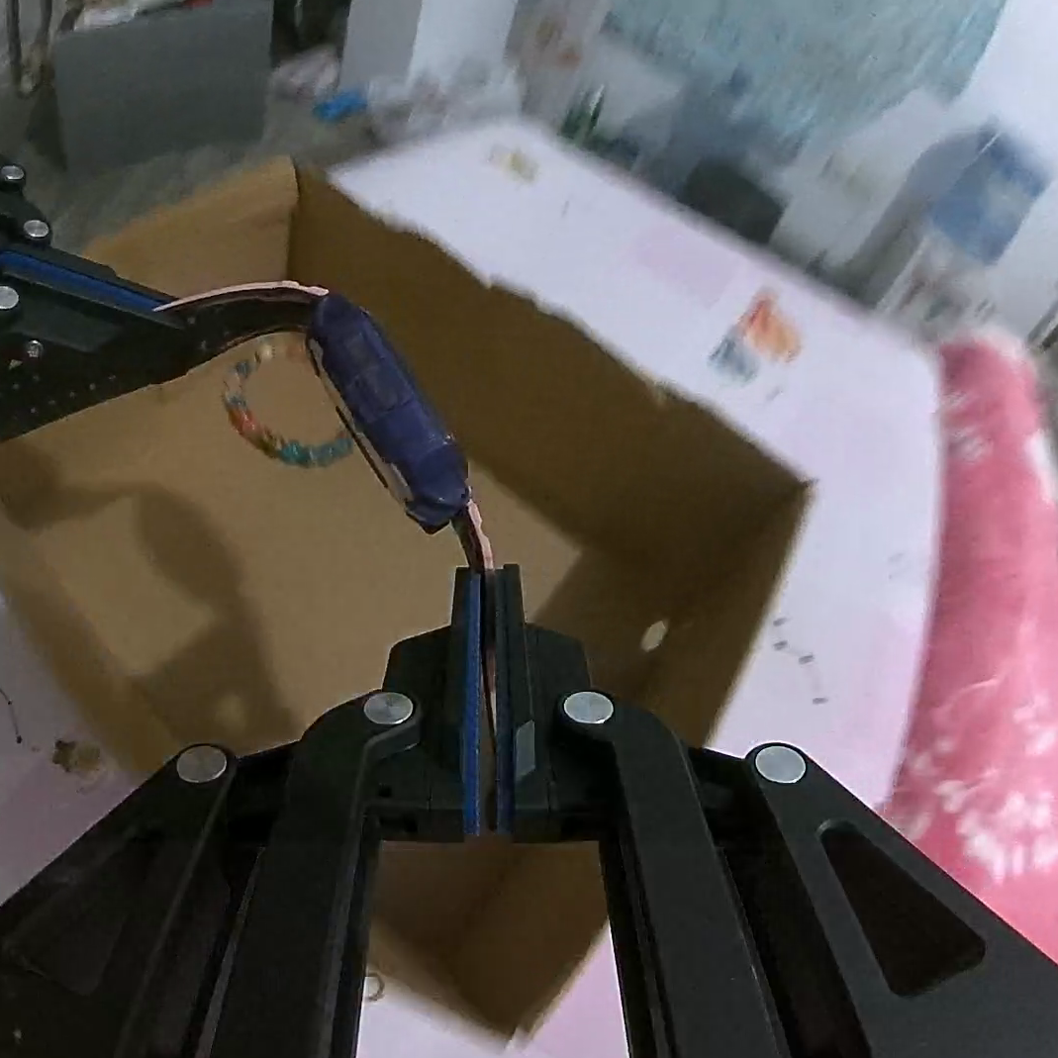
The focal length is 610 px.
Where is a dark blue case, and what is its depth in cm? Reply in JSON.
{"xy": [386, 408], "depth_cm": 11.0}
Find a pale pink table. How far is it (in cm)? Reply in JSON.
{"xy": [725, 303], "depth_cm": 49.3}
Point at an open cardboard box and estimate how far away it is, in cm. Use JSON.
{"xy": [678, 582], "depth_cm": 28.8}
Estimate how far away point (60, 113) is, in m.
0.979
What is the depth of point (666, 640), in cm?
27.8
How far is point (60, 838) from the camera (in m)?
0.159
